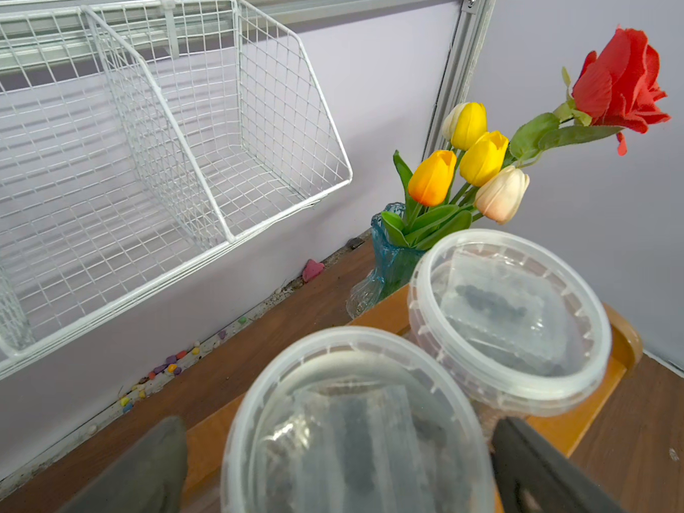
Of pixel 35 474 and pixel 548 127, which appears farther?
pixel 35 474

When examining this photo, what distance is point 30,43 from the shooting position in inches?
7.84

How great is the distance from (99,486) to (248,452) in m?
0.031

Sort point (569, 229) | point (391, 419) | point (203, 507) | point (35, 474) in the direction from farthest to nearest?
point (569, 229)
point (35, 474)
point (203, 507)
point (391, 419)

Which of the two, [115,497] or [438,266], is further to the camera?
[438,266]

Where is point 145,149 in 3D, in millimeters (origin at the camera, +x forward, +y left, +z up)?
(299, 178, 91)

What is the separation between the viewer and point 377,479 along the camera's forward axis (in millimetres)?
86

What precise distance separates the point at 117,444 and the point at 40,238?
24.0 cm

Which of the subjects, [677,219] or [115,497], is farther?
[677,219]

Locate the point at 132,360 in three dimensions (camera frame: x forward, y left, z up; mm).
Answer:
(442, 274, -126)

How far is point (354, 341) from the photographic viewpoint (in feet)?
0.348

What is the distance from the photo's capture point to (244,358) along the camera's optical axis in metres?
0.482

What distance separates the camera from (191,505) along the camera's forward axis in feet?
0.431

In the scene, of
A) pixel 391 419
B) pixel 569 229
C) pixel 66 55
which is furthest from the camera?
pixel 569 229

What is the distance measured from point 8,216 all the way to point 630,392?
2.471ft

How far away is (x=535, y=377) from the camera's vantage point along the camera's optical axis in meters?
0.109

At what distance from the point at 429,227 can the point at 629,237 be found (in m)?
0.421

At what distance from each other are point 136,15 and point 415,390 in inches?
11.41

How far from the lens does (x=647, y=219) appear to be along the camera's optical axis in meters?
0.506

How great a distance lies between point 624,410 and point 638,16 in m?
0.485

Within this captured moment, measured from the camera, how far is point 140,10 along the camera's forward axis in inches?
9.01

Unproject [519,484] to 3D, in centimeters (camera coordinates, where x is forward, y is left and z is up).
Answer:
(8.1, -4.1, -4.9)

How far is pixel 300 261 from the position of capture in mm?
599
